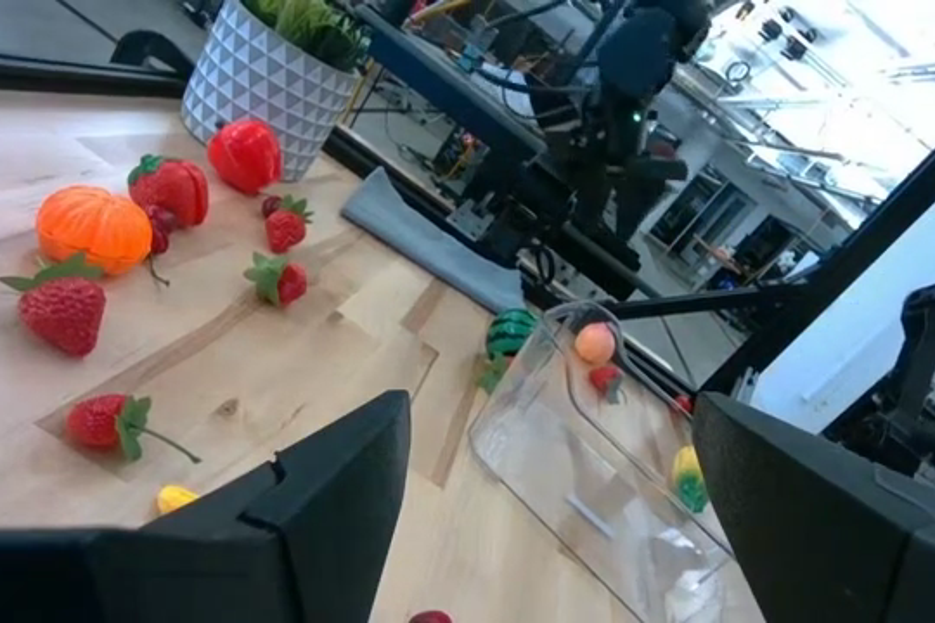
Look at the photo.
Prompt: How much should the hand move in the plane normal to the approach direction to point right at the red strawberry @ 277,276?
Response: 14.4 cm to the left / 3.4 cm down

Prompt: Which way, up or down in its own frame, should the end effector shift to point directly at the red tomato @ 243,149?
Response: up

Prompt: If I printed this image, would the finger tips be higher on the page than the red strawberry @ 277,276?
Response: no

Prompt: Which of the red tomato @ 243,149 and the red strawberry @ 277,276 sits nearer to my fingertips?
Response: red strawberry

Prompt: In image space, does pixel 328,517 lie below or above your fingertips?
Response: below

